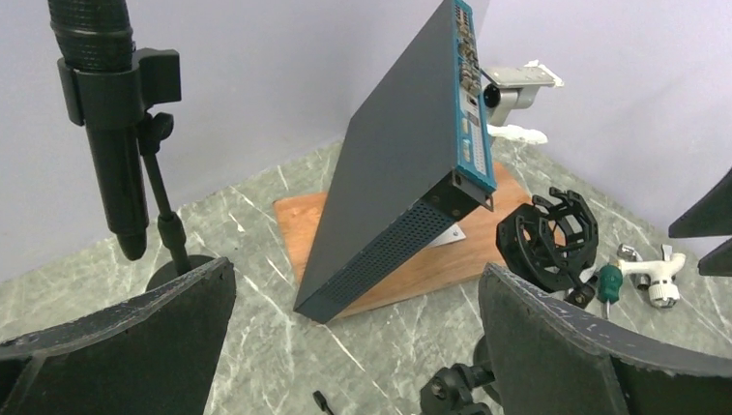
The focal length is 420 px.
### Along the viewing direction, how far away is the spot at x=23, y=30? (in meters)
Around 0.403 meters

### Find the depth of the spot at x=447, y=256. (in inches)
Around 24.7 inches

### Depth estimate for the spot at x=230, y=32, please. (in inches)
Around 21.3 inches

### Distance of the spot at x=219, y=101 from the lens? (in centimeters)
Around 59.1 centimeters

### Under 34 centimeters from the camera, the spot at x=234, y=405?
No

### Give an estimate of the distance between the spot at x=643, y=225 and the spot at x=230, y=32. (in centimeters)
Around 76.0 centimeters

